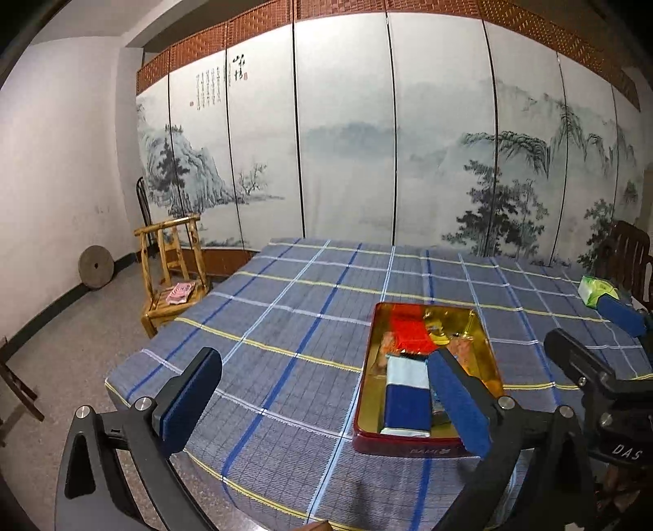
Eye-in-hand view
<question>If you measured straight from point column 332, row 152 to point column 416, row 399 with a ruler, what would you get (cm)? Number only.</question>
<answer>118.1</answer>
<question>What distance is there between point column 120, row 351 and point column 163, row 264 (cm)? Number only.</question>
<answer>72.7</answer>
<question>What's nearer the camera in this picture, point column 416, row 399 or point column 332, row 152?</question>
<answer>point column 416, row 399</answer>
